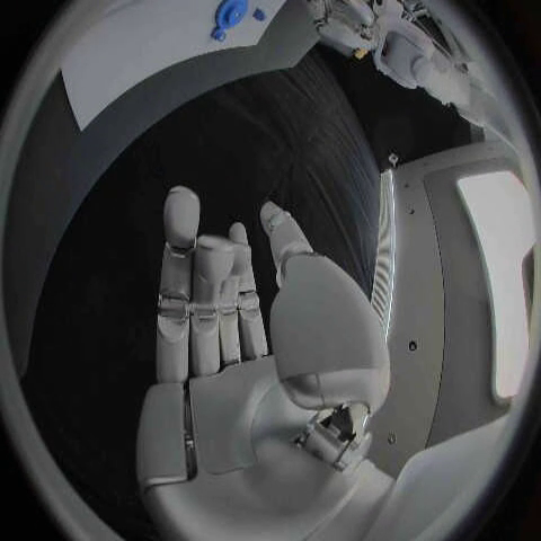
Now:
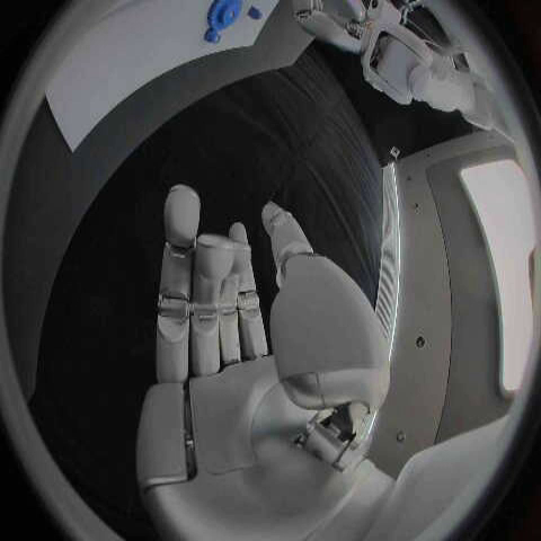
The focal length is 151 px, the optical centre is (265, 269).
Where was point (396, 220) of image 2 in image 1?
[392, 224]
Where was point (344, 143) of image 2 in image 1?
[343, 147]
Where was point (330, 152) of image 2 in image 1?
[329, 155]
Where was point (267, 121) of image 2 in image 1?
[267, 120]
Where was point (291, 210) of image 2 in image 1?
[290, 210]
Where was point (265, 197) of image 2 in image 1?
[263, 196]
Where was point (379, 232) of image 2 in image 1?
[375, 235]
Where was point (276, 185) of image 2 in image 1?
[274, 184]
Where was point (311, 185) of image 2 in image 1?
[309, 186]
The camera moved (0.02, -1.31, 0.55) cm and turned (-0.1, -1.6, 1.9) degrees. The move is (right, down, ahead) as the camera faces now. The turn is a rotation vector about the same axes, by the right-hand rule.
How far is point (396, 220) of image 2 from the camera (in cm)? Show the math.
Same point in image 1: (392, 224)
Lens distortion: too large to triangulate
Estimated depth ~ 159.5 cm
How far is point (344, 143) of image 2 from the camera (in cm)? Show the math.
Same point in image 1: (343, 147)
Lens distortion: too large to triangulate
Estimated depth ~ 119.0 cm
